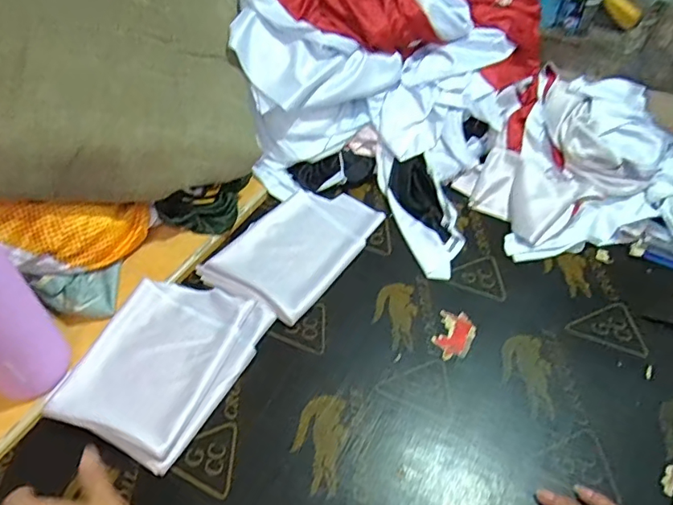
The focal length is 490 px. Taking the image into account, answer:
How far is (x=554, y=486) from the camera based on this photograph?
0.52 metres

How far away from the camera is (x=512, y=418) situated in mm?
568

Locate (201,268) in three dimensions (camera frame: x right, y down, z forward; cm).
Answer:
(-19.6, 2.3, 69.8)

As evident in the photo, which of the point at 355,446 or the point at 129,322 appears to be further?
the point at 129,322

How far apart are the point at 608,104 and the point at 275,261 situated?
557 mm

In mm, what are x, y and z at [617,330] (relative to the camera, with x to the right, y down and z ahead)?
(350, 97, 652)

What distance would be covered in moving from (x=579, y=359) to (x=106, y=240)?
623 millimetres

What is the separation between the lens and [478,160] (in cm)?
84.2

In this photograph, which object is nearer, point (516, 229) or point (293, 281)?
point (293, 281)

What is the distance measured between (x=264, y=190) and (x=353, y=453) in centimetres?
45.1

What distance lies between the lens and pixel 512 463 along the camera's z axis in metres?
0.53

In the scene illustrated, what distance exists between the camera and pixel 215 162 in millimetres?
686

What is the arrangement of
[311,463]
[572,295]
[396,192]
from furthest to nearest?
[396,192] > [572,295] > [311,463]

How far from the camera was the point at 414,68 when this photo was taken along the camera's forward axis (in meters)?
0.83

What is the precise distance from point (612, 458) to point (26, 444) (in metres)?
0.63

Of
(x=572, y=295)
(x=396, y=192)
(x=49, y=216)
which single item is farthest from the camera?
(x=396, y=192)

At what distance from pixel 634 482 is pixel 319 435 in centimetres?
31.9

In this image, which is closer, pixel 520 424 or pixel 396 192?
pixel 520 424

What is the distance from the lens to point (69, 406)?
529mm

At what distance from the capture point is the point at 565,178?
80.1 centimetres

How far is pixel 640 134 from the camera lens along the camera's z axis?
774 millimetres

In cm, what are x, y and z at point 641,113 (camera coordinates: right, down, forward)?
(46.1, -21.2, 79.7)

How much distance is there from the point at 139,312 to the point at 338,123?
449 mm
